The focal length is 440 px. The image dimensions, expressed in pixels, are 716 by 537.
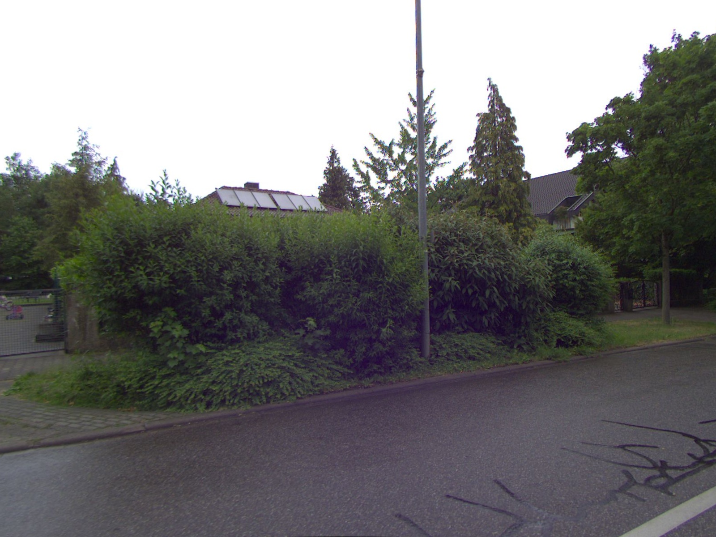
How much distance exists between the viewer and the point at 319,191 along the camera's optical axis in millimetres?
48774

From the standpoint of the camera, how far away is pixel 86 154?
96.7ft

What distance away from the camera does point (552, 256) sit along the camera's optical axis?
10.5m

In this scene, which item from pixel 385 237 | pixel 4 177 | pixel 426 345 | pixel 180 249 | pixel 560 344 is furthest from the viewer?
pixel 4 177

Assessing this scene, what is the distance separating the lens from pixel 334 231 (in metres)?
6.96

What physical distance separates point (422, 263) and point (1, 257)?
47.2m

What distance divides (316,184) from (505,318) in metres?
41.0

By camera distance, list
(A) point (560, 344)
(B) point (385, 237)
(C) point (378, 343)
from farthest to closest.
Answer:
1. (A) point (560, 344)
2. (B) point (385, 237)
3. (C) point (378, 343)

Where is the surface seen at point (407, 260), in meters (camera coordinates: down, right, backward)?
(-0.13, 0.83, -7.41)

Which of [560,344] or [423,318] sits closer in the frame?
[423,318]

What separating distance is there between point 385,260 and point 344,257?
747 millimetres

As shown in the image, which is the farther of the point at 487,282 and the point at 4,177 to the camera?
the point at 4,177

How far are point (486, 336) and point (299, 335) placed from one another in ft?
12.9

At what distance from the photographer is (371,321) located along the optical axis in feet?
22.3

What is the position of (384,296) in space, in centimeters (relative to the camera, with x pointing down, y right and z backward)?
(41, 39, -679)

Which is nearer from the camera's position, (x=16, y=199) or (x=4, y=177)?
(x=16, y=199)

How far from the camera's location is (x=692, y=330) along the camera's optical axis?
12.9 m

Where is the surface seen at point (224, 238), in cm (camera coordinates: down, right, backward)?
(-42, -195, -638)

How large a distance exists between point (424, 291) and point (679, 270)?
2286cm

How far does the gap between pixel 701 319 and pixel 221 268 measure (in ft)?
56.3

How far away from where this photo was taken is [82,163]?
27.7 metres

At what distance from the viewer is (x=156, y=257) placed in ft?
19.1

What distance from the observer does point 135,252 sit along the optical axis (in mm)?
5808
